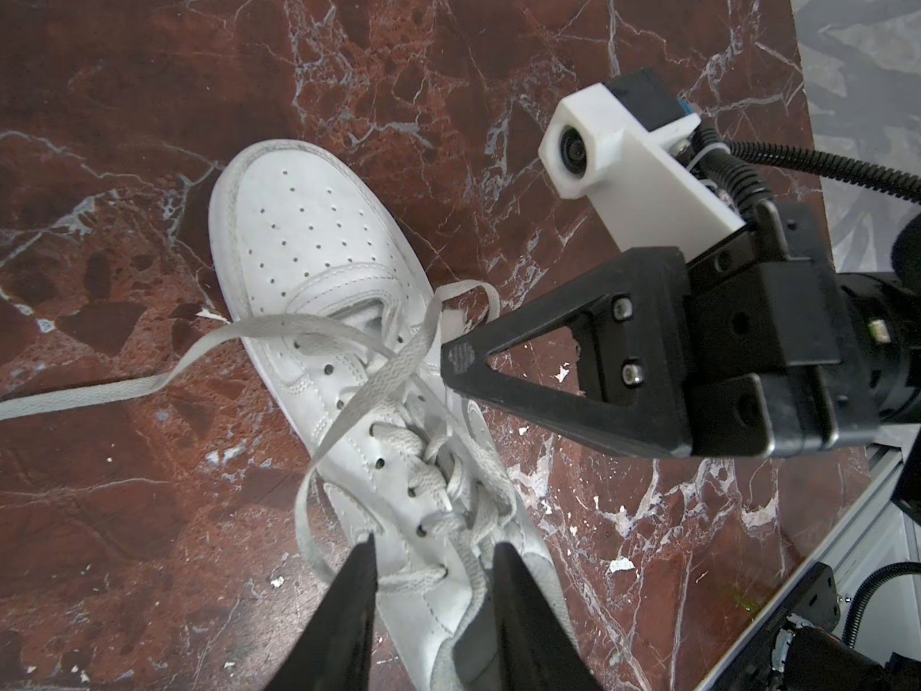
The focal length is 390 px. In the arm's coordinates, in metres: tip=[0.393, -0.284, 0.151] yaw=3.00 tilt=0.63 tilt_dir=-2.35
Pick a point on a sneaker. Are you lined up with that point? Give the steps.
Sneaker: at (334, 303)
Going straight down, the gripper lands at: (372, 496)
Error right in the picture ≈ -0.012 m
Error up in the picture ≈ 0.068 m
Picture right, in the arm's axes = (cos(yaw), sin(yaw)) = (cos(3.00), sin(3.00)) = (-0.990, 0.141)
Picture up, in the arm's axes = (-sin(yaw), cos(yaw)) = (-0.141, -0.990)
Move = error right × picture right + error up × picture up = -0.012 × (-0.990, 0.141) + 0.068 × (-0.141, -0.990) = (0.002, -0.069) m
Goal = tip + move = (0.393, -0.284) + (0.002, -0.069) = (0.395, -0.353) m
Length of the move = √(0.002² + (-0.069)²) = 0.069 m
Lined up (within 0.02 m)? 0.069 ≥ 0.02, so no
